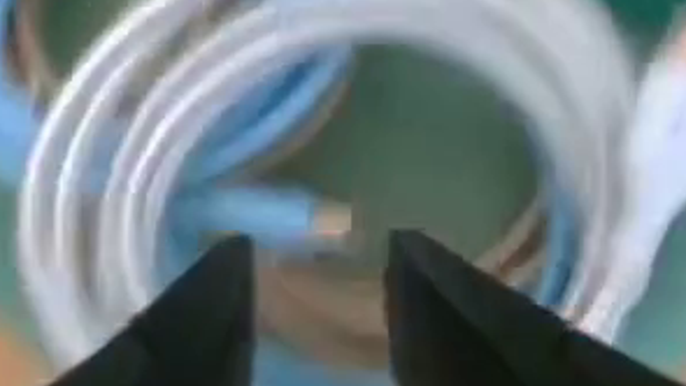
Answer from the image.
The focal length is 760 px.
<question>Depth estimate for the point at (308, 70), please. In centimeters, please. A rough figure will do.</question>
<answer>Approx. 18 centimeters.</answer>
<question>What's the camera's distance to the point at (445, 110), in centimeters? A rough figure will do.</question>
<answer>Approx. 24 centimeters.</answer>
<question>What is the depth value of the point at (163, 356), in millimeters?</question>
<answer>Approx. 67 millimeters.</answer>
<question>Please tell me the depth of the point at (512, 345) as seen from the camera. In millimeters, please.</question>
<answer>Approx. 73 millimeters.</answer>
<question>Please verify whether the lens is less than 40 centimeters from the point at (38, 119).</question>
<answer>Yes.</answer>
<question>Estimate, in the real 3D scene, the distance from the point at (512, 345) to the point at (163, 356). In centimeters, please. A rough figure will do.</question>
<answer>Approx. 3 centimeters.</answer>
